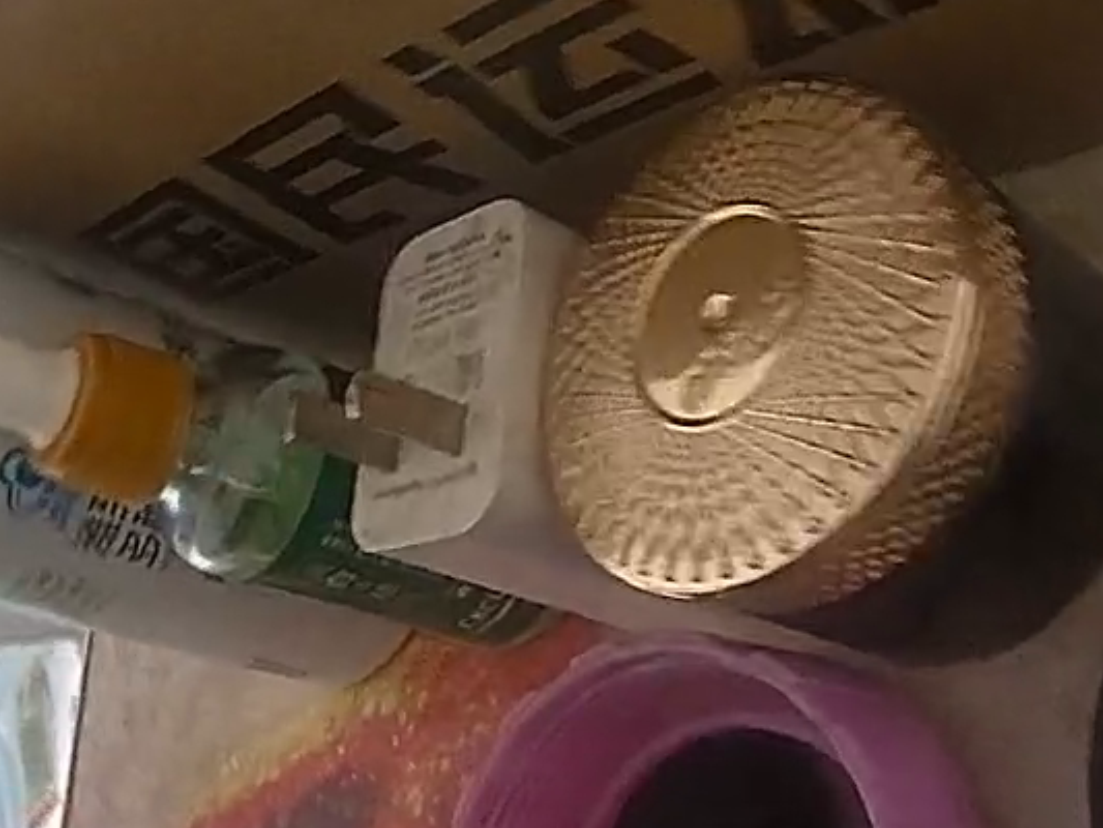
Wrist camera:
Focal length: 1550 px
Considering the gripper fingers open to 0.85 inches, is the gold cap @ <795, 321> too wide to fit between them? yes
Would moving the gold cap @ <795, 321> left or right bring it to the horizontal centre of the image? left
